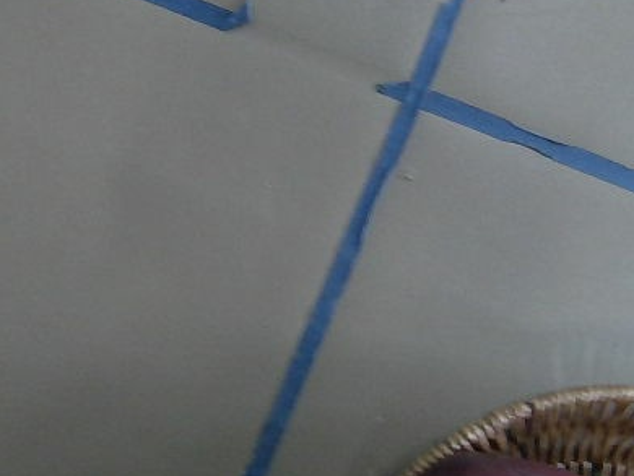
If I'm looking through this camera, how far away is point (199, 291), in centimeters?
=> ~34.3 centimeters.
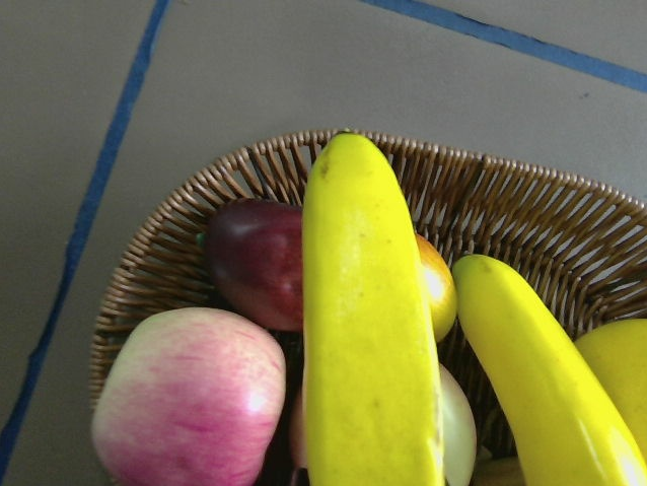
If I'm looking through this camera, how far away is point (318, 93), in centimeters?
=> ~26.7 centimeters.
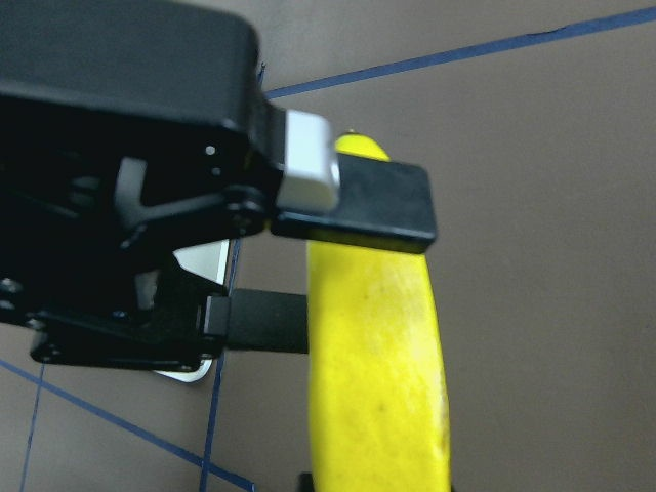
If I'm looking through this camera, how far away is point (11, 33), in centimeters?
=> ~7.2 centimeters.
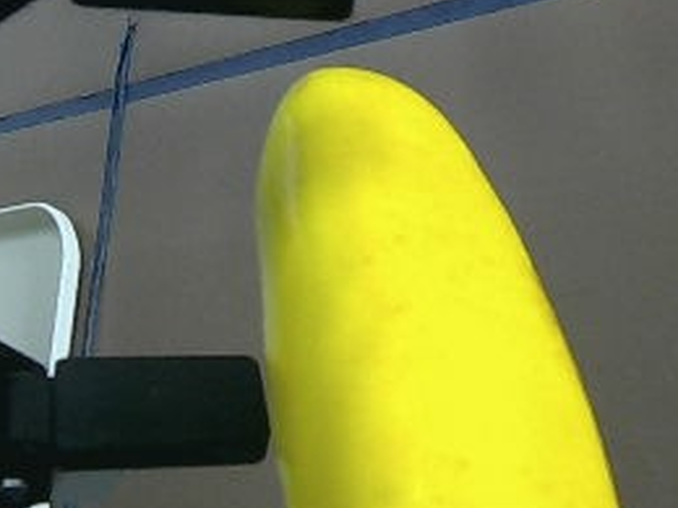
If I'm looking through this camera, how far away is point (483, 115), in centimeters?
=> ~44.1 centimeters.
